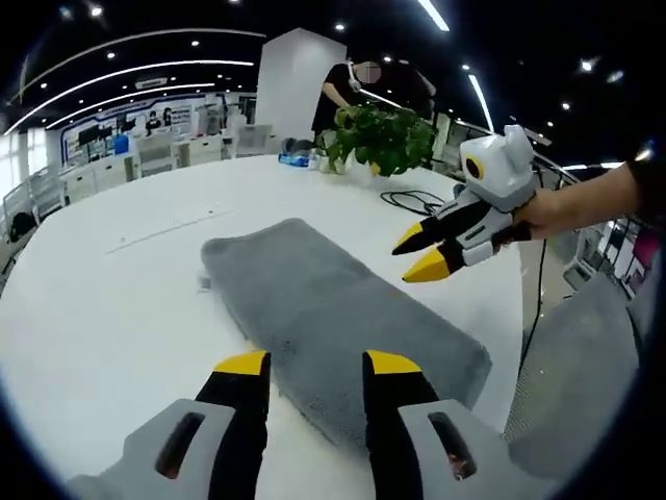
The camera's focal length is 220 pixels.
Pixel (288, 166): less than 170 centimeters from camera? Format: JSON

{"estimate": true}

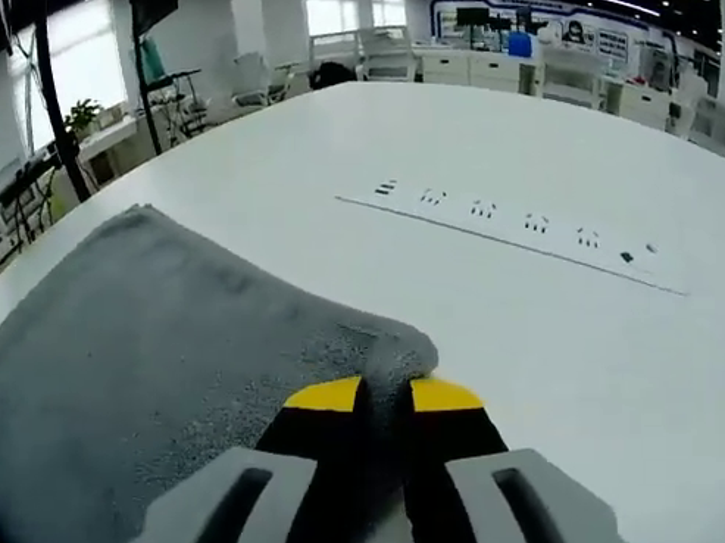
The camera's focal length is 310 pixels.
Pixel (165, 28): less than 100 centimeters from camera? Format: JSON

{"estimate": false}

